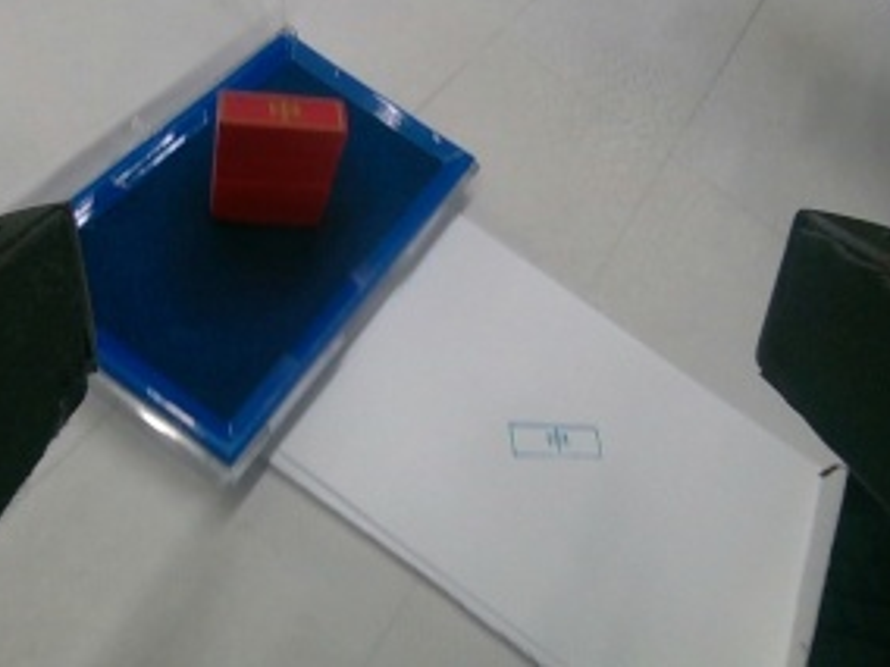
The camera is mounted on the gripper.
1. With the wrist camera held in place, toward which side should the red block @ x=277, y=155 be moved to centre it horizontally in the image?
a: right b: left
a
2. Hey, how would you shift the small blue drawn symbol @ x=556, y=439 so it ends up where the red block @ x=277, y=155 is? Use the camera's left/right, up/down and forward/back.
a: 3 inches right / 3 inches up / 1 inch back b: 3 inches right / 3 inches down / 1 inch back c: 3 inches left / 3 inches up / 1 inch back d: 3 inches left / 3 inches down / 1 inch back
c
3. Based on the image, is the red block @ x=277, y=155 more than 2 inches across?
a: Yes b: No
b
